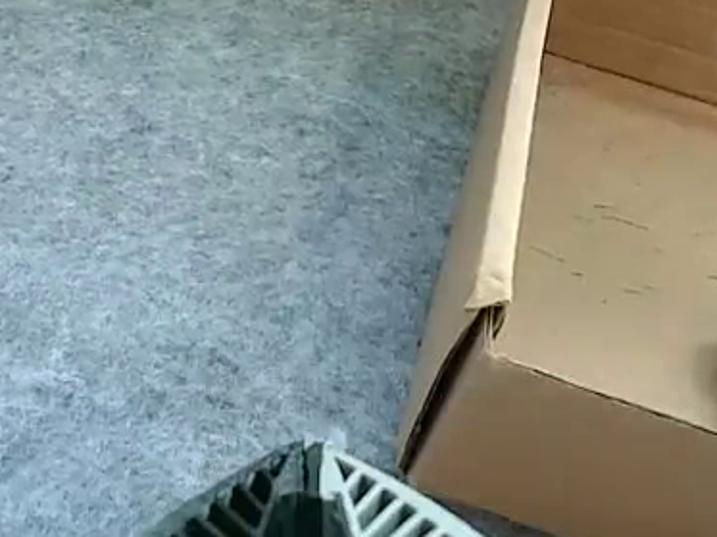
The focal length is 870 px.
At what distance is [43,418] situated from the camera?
173 millimetres

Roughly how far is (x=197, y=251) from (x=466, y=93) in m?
0.106

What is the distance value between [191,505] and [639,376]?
145mm

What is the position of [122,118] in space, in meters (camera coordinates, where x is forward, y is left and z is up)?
(0.231, 0.062, 0.039)

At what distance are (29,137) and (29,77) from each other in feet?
0.070

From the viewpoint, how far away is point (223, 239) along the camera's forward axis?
215 millimetres

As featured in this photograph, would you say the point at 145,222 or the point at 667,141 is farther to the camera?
the point at 667,141

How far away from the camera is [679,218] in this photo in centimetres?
26.1

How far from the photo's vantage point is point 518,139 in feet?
0.522

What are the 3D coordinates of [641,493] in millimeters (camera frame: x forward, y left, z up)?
(161, -53, -42)

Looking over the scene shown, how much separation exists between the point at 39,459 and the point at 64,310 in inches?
1.39

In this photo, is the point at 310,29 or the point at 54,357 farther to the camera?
the point at 310,29

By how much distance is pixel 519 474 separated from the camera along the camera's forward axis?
0.167 m

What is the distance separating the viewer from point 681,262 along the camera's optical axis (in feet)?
0.818

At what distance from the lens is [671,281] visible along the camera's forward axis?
0.800ft

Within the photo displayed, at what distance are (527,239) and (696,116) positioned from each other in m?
0.093

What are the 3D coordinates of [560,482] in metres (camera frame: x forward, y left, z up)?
(0.166, -0.039, -0.041)

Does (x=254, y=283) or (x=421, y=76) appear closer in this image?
(x=254, y=283)

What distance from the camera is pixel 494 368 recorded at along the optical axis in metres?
0.141

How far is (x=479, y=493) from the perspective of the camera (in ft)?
0.586

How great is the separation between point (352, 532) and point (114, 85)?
0.553 ft
